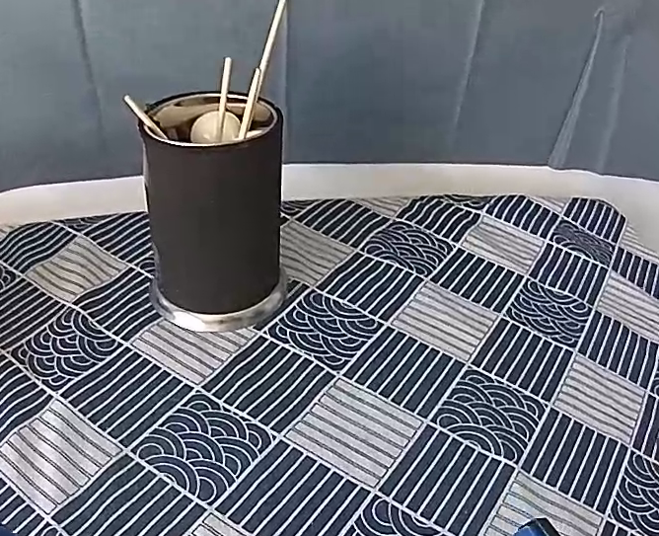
Q1. please estimate depth for the point at (239, 396)
Give it in millimeters.
A1. Roughly 430 mm.

Q2. How far is the point at (496, 140) from where the picture was taken? Give it in millimeters.
A2. Roughly 714 mm.

Q3. Is the point at (305, 330) in excess of 1000 mm from the lens? Answer yes or no.
A3. No.

Q4. Could you estimate how far the point at (66, 181) is from the camera? Give it in millimeters.
A4. Roughly 640 mm.

Q5. How much distance separates the camera from the point at (350, 534)? Give it in millimeters.
A5. Roughly 348 mm.

Q6. Estimate the distance that separates the point at (545, 343) and the point at (350, 534). Give it in millimeters.
A6. Roughly 256 mm.

Q7. In this image, is the point at (250, 508) over 800 mm away from the camera? Answer yes or no.
A7. No.

